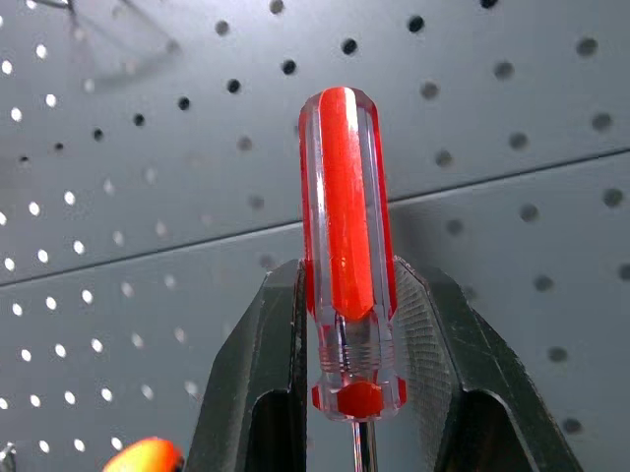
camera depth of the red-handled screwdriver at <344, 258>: 3.9 in
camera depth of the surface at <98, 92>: 8.6 in
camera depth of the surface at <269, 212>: 7.5 in
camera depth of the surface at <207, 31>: 7.8 in
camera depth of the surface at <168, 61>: 8.1 in
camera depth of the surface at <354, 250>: 3.9 in
